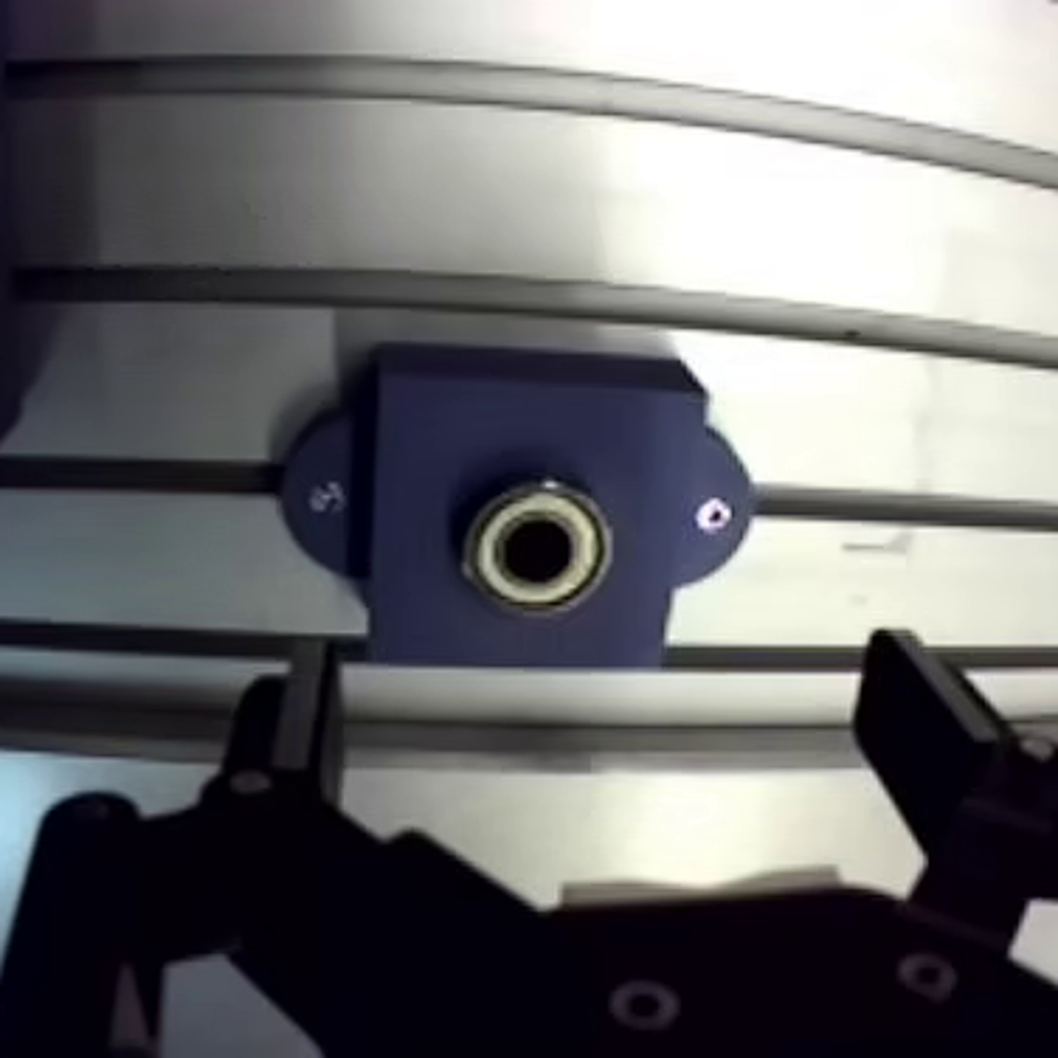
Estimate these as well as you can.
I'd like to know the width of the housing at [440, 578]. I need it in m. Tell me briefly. From the image, the width of the housing at [440, 578] is estimated at 0.077 meters.
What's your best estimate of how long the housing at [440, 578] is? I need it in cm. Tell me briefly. The span of the housing at [440, 578] along its longest direction is 11.8 centimeters.
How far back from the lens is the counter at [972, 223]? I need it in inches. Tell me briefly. From the lens, the counter at [972, 223] is about 9.5 inches away.
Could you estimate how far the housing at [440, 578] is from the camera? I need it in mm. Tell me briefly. Seen from the camera, the housing at [440, 578] lies at a depth of 255 millimeters.
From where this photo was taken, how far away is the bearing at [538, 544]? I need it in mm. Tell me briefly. In this image, the depth of the bearing at [538, 544] is roughly 249 millimeters.
